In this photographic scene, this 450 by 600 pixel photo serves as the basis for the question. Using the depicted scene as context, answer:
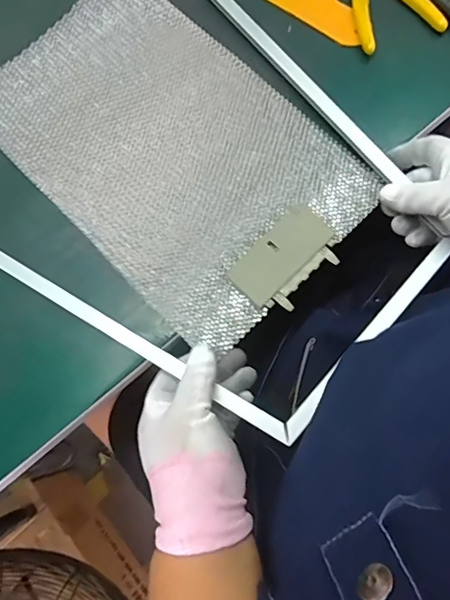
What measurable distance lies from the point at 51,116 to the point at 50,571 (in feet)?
2.21

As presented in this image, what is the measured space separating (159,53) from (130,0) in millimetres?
63

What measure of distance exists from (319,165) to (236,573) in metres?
0.31

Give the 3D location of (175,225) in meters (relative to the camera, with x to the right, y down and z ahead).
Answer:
(-0.040, -0.062, 0.396)

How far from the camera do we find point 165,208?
0.40 m

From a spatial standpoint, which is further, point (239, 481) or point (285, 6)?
point (285, 6)

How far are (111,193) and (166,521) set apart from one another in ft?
0.84

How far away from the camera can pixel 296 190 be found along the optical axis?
1.273 ft

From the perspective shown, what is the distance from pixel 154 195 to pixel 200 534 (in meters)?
0.26

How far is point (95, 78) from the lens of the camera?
0.43 m

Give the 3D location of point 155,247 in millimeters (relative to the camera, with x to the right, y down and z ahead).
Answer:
(-56, -43, 392)

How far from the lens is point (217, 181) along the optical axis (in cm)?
40.1

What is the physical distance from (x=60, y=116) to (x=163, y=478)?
0.32 meters

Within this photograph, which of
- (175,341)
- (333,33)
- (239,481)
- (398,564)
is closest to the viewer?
(398,564)

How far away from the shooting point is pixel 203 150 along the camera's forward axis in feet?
1.34

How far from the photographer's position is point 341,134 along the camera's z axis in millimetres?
389

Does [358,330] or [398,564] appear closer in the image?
[398,564]

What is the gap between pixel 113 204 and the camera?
1.325 ft

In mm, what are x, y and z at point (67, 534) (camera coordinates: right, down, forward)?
(-279, 419, 896)

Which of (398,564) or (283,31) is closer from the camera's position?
(398,564)

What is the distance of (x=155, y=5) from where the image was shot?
0.43 m

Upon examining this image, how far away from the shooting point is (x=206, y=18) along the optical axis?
0.44m

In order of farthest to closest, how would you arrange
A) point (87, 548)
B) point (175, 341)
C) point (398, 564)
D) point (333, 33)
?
point (87, 548)
point (333, 33)
point (175, 341)
point (398, 564)
